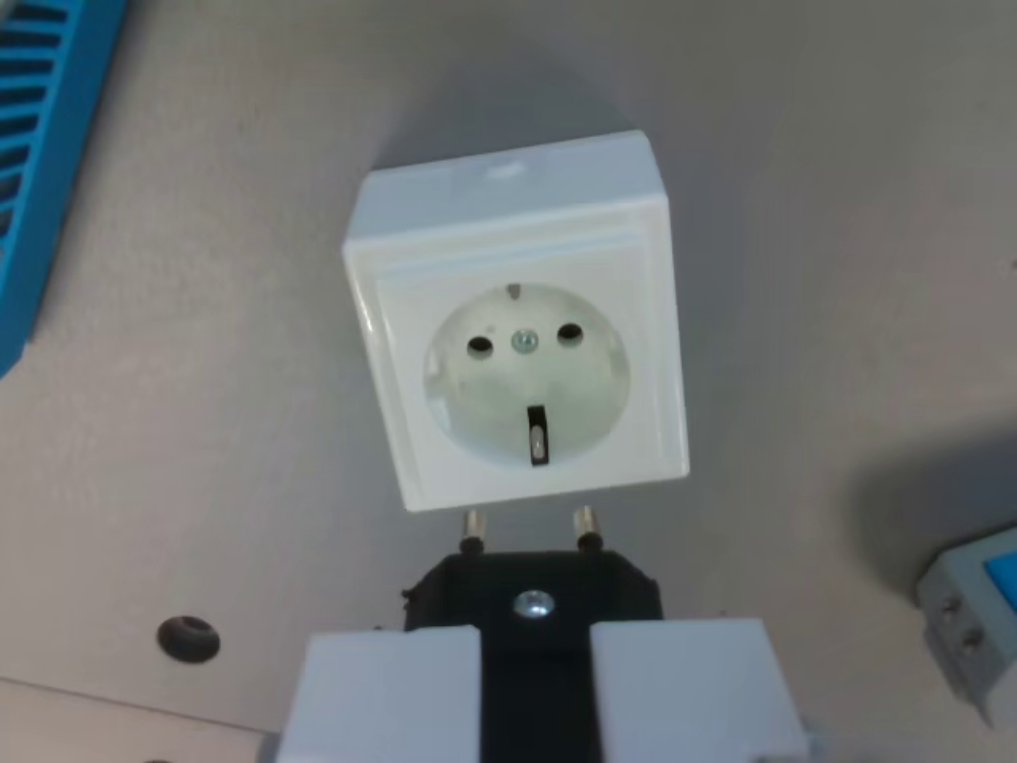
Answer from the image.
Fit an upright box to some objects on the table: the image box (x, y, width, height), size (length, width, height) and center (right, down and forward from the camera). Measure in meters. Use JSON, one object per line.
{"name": "white power socket", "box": [343, 132, 345, 378], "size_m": [0.060, 0.059, 0.053], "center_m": [0.003, -0.015, 0.208]}

